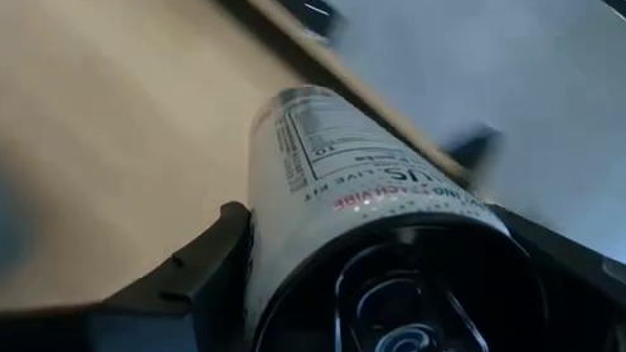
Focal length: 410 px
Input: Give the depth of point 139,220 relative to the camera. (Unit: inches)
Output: About 13.5 inches
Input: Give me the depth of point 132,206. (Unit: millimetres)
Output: About 344 millimetres
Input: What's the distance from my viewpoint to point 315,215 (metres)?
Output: About 0.076 metres
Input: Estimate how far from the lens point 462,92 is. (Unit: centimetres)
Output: About 130.7 centimetres
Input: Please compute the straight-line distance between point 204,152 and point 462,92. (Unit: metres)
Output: About 1.148 metres
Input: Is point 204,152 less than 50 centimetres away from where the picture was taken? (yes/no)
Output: Yes
